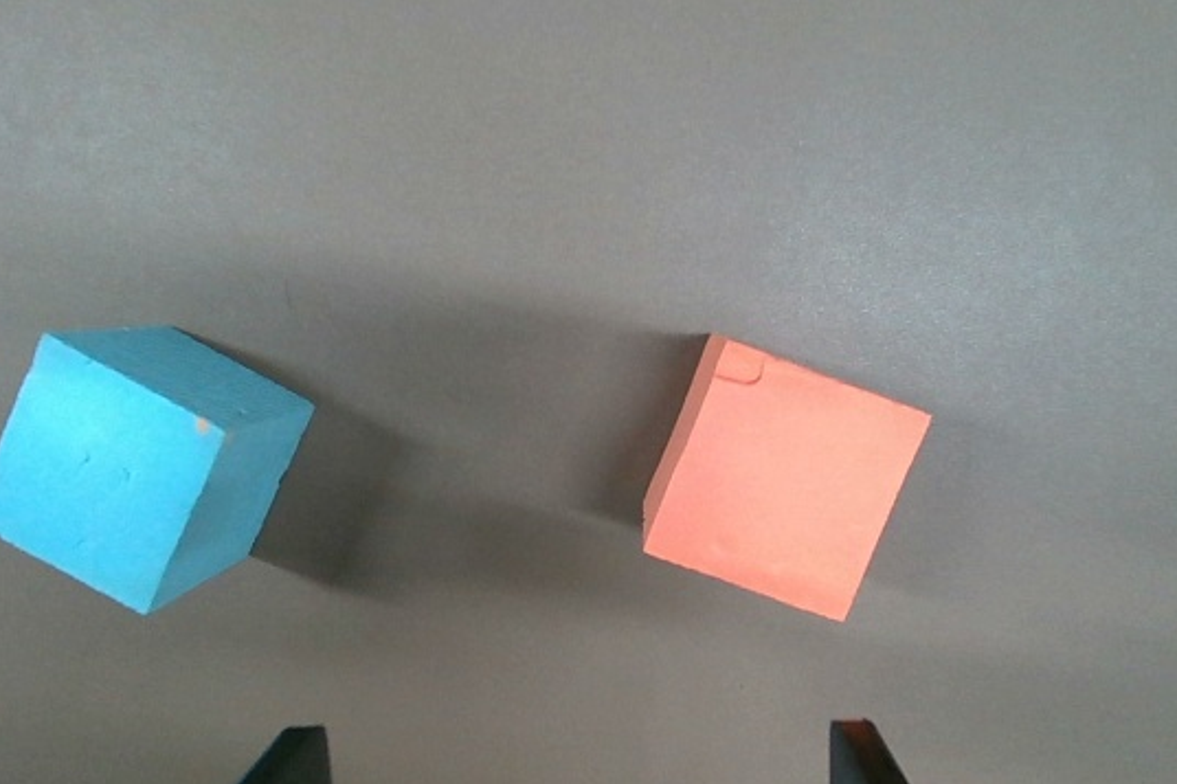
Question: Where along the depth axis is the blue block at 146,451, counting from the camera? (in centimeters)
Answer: 23.5 cm

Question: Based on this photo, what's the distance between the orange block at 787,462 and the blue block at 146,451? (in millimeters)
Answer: 177 mm

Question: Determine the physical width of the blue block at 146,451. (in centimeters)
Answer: 7.9 cm

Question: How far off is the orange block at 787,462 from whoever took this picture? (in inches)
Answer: 8.9 in

